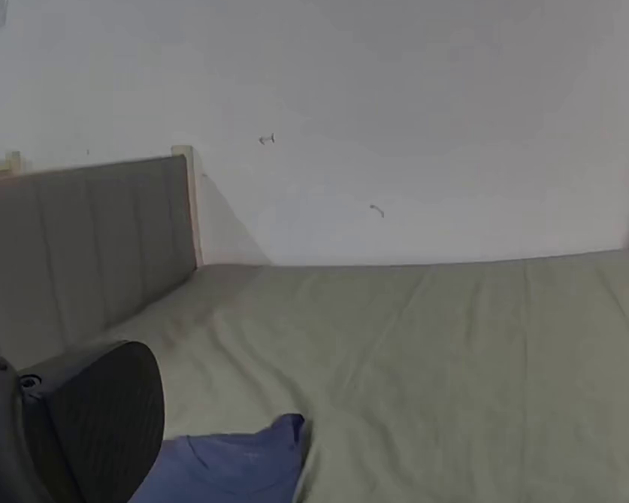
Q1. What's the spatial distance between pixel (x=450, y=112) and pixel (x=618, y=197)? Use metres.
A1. 0.609 metres.

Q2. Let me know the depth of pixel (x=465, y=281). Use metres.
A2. 1.066 metres.

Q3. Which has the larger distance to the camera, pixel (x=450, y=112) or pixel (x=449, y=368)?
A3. Pixel (x=450, y=112).

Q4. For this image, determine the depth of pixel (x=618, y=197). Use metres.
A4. 1.089 metres.

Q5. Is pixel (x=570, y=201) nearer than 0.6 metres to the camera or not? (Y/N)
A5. N.

